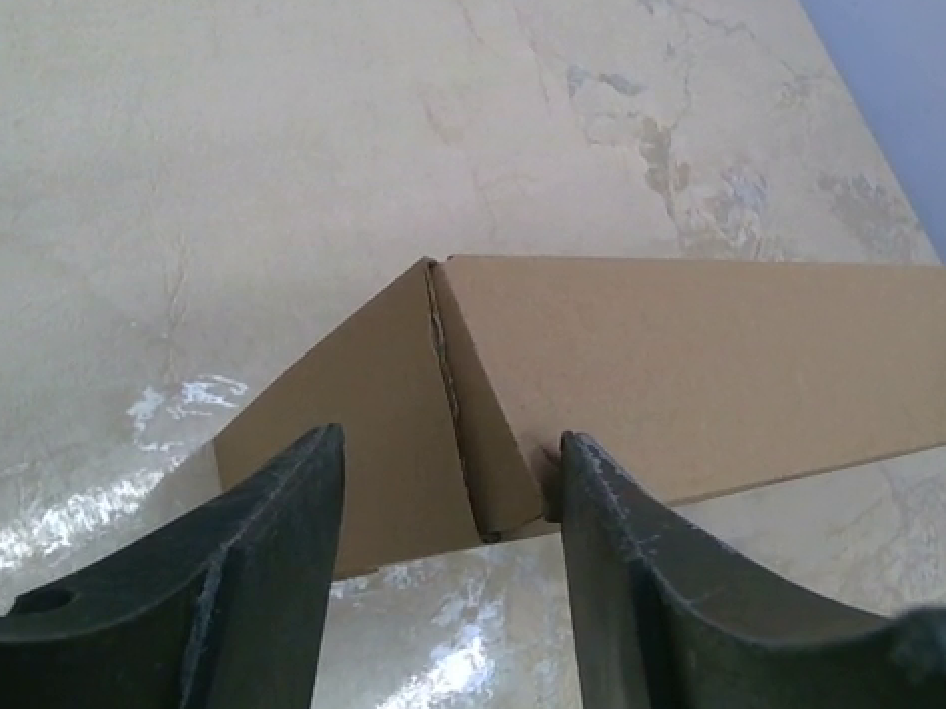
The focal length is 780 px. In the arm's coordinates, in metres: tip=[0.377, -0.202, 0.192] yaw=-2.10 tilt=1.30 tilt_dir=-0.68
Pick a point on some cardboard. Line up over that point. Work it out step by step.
Cardboard: at (726, 375)
Where the gripper would land: (370, 484)
Gap right in the image ≈ 0.076 m
Gap up in the image ≈ 0.027 m
Image right, in the arm's axes = (cos(yaw), sin(yaw)) = (cos(-2.10), sin(-2.10)) = (-0.505, -0.863)
Image up, in the arm's axes = (-sin(yaw), cos(yaw)) = (0.863, -0.505)
Move = gap right * image right + gap up * image up = 0.076 * (-0.505, -0.863) + 0.027 * (0.863, -0.505) = (-0.015, -0.079) m
New position = tip + move = (0.377, -0.202) + (-0.015, -0.079) = (0.362, -0.281) m
Length of the move = sqrt((-0.015)^2 + (-0.079)^2) = 0.080 m
Lined up before the move (within 0.02 m)? 0.080 >= 0.02, so no
